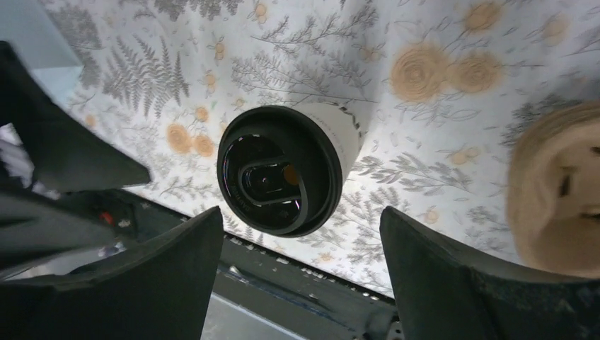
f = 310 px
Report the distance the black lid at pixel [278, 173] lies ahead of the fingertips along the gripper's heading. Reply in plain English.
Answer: The approach depth from the fingertips to the black lid at pixel [278, 173] is about 1.4 in.
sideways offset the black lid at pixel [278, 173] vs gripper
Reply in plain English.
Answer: The left/right gap between the gripper fingers and the black lid at pixel [278, 173] measures 0.5 in left.
